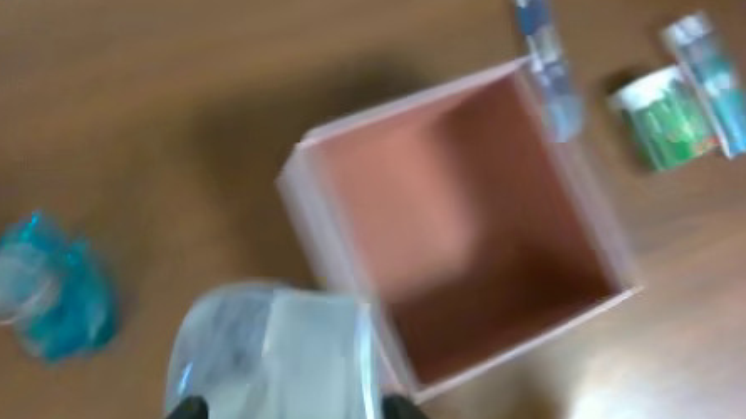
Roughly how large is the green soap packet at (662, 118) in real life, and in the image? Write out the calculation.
Physical size: about 8.8 cm
Opposite edges: (640, 79), (686, 161)
Apparent size = sqrt((686 - 640)^2 + (161 - 79)^2) = 94 px
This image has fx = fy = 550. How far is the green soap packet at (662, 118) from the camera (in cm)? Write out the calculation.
Distance from the camera = focal length * physical size / apparent size = 550 * 8.8 / 94 = 51.5 cm
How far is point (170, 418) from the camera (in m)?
0.083
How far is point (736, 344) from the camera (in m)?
0.507
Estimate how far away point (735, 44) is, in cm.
57.8
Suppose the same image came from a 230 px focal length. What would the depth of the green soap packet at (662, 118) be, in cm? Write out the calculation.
Distance from the camera = focal length * physical size / apparent size = 230 * 8.8 / 94 = 21.5 cm
